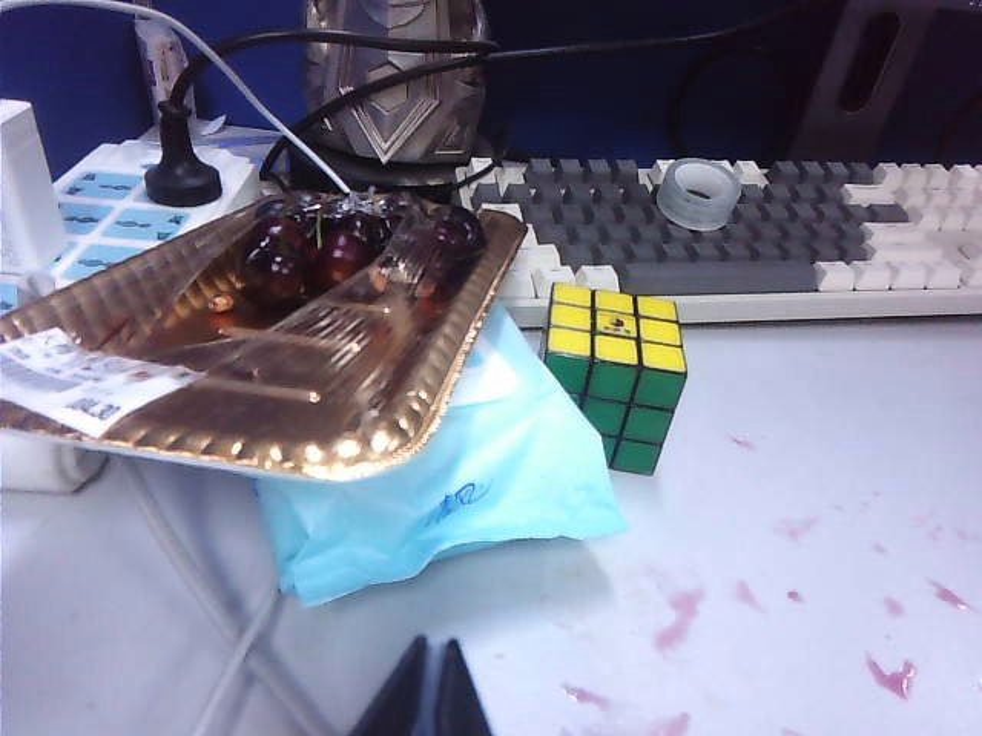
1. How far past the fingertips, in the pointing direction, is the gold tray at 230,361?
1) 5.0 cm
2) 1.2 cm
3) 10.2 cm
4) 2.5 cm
3
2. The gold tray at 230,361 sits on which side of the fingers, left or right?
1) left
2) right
1
